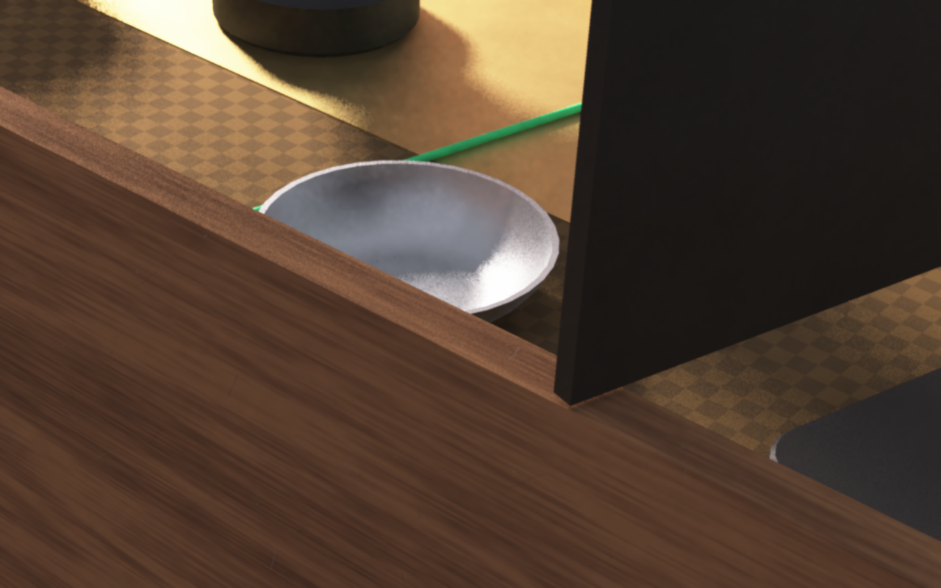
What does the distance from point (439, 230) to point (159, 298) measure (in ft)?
0.86

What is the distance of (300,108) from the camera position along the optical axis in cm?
102.0

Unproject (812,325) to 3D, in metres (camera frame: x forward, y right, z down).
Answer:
(0.868, 0.155, 0.015)

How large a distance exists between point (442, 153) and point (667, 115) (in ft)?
1.54

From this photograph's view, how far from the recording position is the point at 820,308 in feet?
1.97

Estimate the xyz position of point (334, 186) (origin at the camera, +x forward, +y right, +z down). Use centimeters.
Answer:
(89.8, -6.4, -5.1)

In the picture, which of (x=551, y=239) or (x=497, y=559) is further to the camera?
(x=551, y=239)

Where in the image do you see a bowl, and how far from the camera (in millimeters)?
[428, 228], 903 millimeters

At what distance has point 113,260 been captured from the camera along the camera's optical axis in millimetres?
668

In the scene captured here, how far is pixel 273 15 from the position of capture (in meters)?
1.06

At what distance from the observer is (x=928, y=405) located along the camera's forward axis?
2.635 feet

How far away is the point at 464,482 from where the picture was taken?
59.6 cm

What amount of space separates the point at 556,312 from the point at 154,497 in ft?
0.75

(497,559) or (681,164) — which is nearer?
(681,164)

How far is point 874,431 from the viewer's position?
78.5 centimetres

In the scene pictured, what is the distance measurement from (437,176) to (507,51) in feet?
0.68

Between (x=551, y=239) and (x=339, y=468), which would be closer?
(x=339, y=468)

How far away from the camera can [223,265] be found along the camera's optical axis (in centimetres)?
62.9
